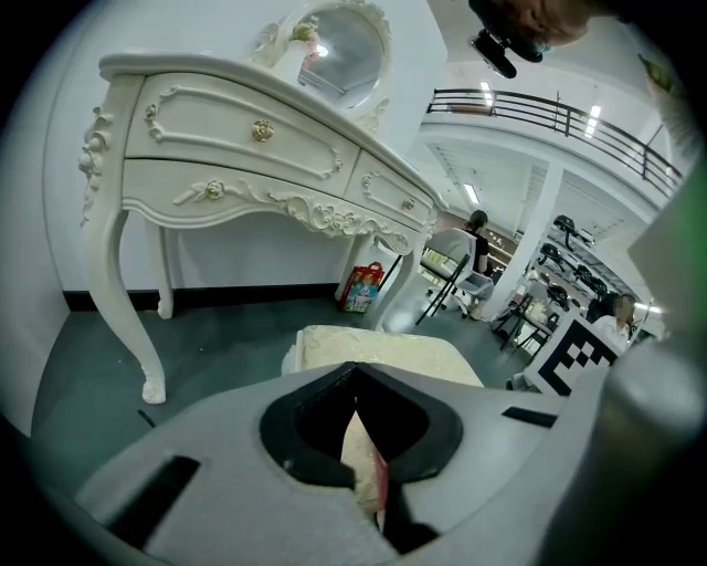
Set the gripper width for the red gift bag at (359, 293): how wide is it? 20.2 cm.
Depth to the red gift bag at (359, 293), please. 98.0 cm.
